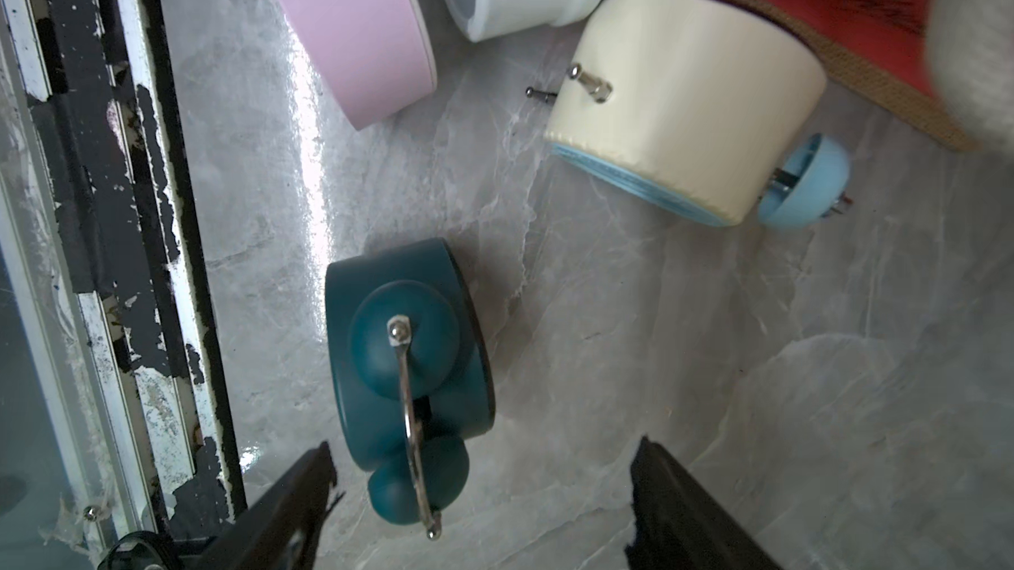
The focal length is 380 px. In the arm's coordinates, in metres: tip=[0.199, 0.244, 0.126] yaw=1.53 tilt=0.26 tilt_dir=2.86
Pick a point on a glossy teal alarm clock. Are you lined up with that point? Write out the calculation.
Glossy teal alarm clock: at (410, 371)
Going straight down, the gripper lands at: (468, 379)
Gap right in the image ≈ -0.019 m
Gap up in the image ≈ 0.012 m
Image right, in the arm's axes = (cos(yaw), sin(yaw)) = (cos(1.53), sin(1.53)) = (0.041, 0.999)
Image up, in the arm's axes = (-sin(yaw), cos(yaw)) = (-0.999, 0.041)
Move = gap right × image right + gap up × image up = -0.019 × (0.041, 0.999) + 0.012 × (-0.999, 0.041) = (-0.013, -0.018) m
New position = tip + move = (0.199, 0.244) + (-0.013, -0.018) = (0.186, 0.226) m
Length of the move = √((-0.013)² + (-0.018)²) = 0.022 m
Lined up (within 0.02 m)? 0.022 ≥ 0.02, so no
